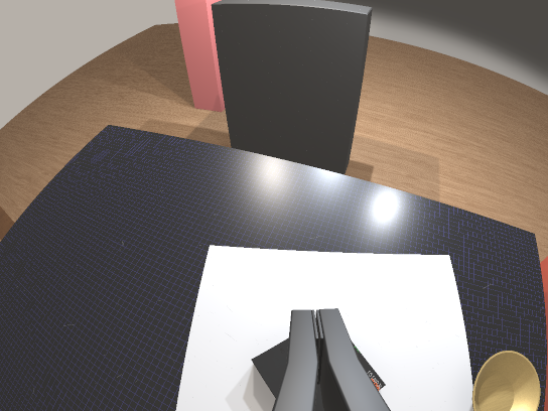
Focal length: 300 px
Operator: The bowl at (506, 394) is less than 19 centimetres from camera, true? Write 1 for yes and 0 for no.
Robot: 0
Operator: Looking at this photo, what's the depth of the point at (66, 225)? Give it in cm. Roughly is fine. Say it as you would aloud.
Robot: Fifty-four centimetres.
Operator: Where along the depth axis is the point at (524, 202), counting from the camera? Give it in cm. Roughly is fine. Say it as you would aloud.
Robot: One hundred fifty-nine centimetres.
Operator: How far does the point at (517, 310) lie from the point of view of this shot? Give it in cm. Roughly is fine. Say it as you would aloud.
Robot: Thirty-eight centimetres.
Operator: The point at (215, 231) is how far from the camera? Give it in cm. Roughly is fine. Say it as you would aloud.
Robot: Fifty-two centimetres.
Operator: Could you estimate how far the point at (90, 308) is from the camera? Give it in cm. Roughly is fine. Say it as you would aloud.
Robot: Forty-two centimetres.
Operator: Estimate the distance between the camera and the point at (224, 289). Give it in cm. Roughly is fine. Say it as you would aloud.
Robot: Forty-five centimetres.
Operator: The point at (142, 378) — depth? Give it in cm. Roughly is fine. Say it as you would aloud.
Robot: Thirty-five centimetres.
